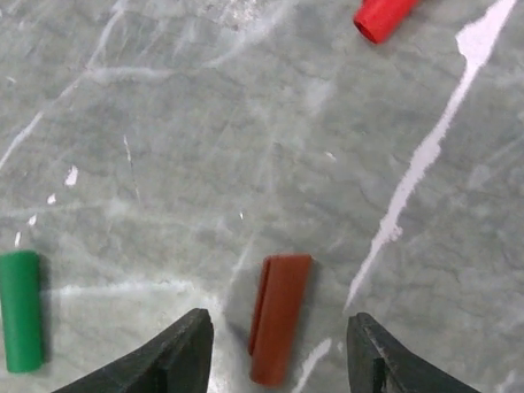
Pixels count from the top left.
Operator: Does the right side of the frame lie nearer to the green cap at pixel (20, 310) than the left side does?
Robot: No
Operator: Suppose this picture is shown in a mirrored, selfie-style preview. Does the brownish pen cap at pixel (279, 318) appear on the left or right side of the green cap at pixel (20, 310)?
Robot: Left
